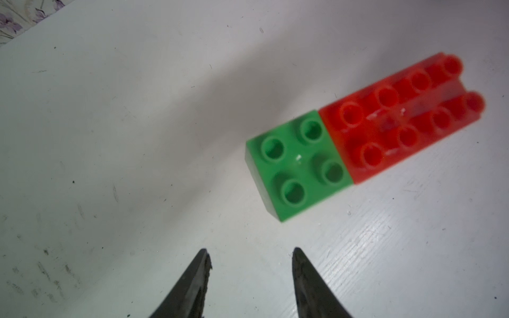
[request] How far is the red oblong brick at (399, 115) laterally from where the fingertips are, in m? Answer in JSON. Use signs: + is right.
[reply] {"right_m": 0.060}
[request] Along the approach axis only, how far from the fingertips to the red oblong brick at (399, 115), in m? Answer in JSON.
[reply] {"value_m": 0.010}
